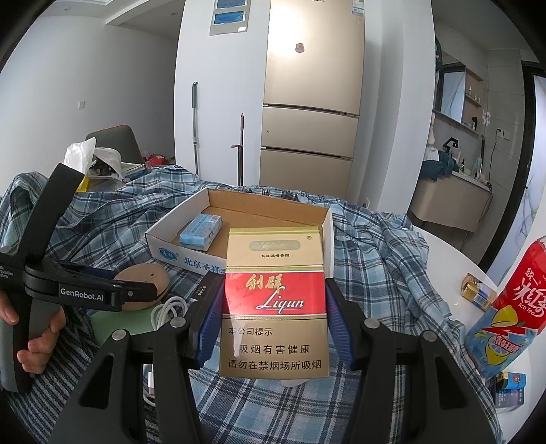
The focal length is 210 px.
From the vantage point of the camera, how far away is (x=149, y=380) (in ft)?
0.39

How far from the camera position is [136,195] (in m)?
0.40

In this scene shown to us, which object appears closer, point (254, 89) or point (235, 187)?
point (235, 187)

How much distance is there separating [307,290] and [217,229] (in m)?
0.24

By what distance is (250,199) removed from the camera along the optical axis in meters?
0.38

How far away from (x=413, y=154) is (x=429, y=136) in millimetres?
186

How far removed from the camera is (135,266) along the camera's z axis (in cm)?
22.4

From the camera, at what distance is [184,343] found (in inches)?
2.62

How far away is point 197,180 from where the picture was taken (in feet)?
1.71

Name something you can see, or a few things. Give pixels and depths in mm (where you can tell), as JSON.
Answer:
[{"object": "white cable", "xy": [167, 309]}, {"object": "ice tea bottle", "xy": [508, 307]}, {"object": "cigarette pack", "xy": [274, 303], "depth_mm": 102}]

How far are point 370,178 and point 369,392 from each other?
1621 millimetres

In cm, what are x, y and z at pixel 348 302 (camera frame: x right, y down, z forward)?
(3.6, 3.5, 9.1)

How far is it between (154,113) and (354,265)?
11.428 ft

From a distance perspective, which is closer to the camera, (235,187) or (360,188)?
(235,187)

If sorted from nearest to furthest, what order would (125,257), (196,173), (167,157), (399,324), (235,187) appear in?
1. (399,324)
2. (125,257)
3. (235,187)
4. (196,173)
5. (167,157)

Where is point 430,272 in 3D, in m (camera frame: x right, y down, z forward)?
(0.276, 0.078, 0.285)

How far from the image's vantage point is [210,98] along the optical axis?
143.5 centimetres

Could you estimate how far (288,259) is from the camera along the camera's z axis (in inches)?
4.53
